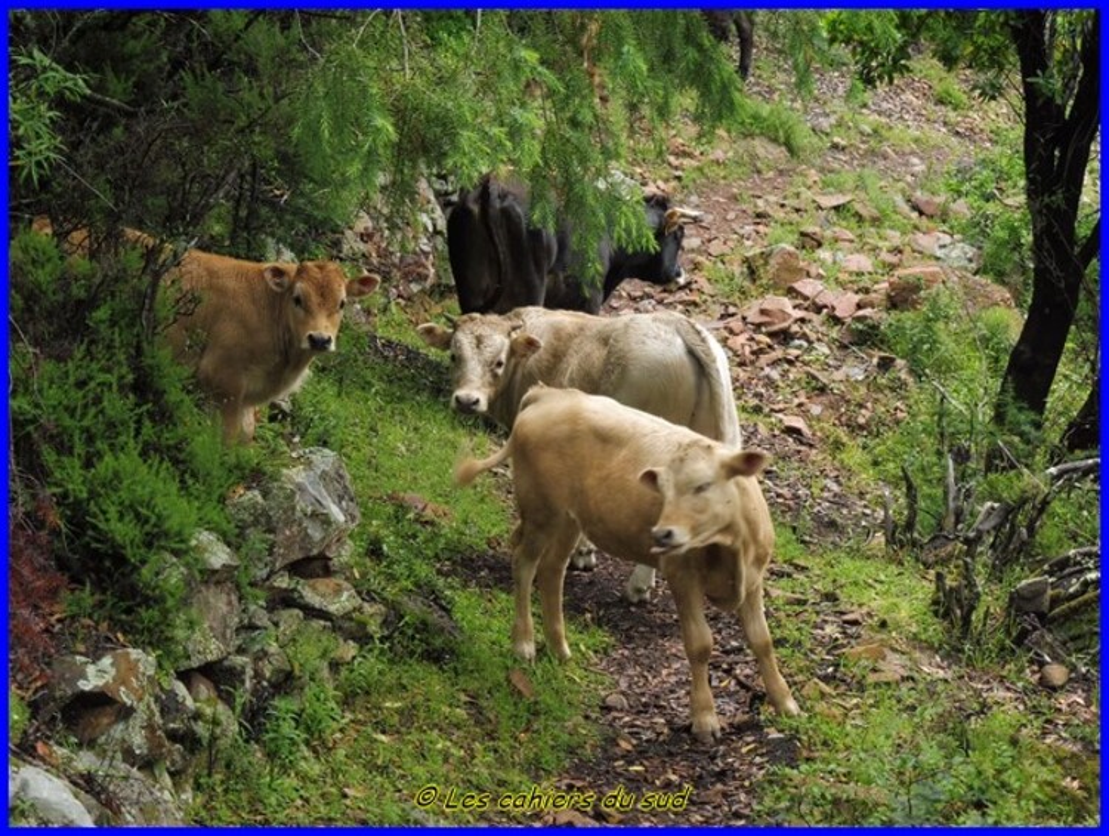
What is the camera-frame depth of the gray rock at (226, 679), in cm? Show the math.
Edges: (223, 658), (248, 698)
Actual size across the view ≈ 23.6 cm
Apparent size = √((248 - 223)² + (698 - 658)²) = 47 px
Focal length ≈ 1520 px
Distance = focal length × actual size / apparent size = 1520 × 23.6 / 47 = 763.2 cm
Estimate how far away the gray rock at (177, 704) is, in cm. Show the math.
Edges: (171, 677), (183, 737)
Actual size across the view ≈ 28.5 cm
Apparent size = √((183 - 171)² + (737 - 677)²) = 61 px
Distance = focal length × actual size / apparent size = 1520 × 28.5 / 61 = 710.2 cm
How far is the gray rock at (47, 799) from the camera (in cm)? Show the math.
Edges: (10, 820), (94, 820)
Actual size across the view ≈ 32.8 cm
Apparent size = 94 - 10 = 84 px
Distance = focal length × actual size / apparent size = 1520 × 32.8 / 84 = 593.5 cm
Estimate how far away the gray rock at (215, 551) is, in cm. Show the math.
Edges: (192, 535), (232, 576)
Actual size across the view ≈ 29.6 cm
Apparent size = √((232 - 192)² + (576 - 535)²) = 57 px
Distance = focal length × actual size / apparent size = 1520 × 29.6 / 57 = 789.3 cm
